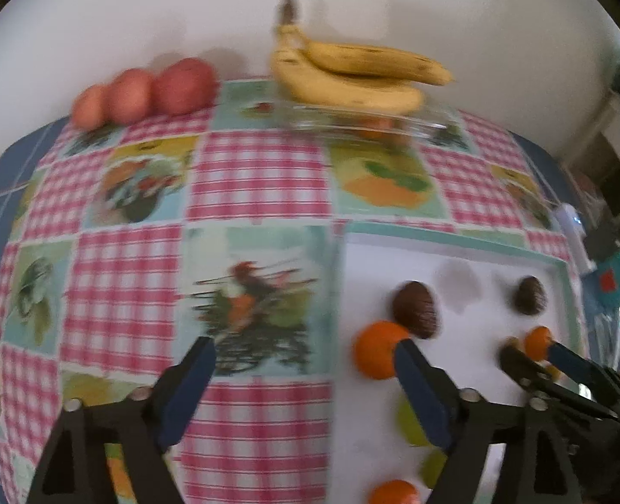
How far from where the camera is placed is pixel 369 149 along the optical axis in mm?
264

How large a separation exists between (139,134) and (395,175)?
29.9cm

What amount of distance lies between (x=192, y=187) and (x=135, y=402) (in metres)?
0.196

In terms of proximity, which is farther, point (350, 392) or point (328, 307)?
point (328, 307)

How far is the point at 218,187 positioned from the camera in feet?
0.716

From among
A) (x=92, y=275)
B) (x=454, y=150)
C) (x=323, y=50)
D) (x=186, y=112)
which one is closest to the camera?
(x=92, y=275)

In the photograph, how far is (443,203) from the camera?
0.783 feet

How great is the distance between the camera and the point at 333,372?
16.8 cm

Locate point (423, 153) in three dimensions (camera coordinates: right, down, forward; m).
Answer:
(0.135, -0.117, 0.278)

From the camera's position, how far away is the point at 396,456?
14.1cm

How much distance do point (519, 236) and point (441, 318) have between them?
0.164 m

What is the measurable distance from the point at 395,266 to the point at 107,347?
240 millimetres

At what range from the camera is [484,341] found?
0.606ft

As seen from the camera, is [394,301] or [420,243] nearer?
[394,301]

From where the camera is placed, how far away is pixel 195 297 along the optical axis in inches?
7.07

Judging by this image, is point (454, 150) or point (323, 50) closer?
point (323, 50)

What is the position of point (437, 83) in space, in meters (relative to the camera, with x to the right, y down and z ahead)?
(0.146, -0.194, 0.232)

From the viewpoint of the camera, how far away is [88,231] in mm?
187

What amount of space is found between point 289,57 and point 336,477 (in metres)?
0.338

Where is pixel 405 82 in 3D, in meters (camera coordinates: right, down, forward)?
(0.107, -0.191, 0.238)

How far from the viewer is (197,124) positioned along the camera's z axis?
26.2 centimetres

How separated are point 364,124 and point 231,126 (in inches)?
5.66

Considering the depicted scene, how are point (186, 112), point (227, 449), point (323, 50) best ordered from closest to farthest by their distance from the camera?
1. point (227, 449)
2. point (323, 50)
3. point (186, 112)
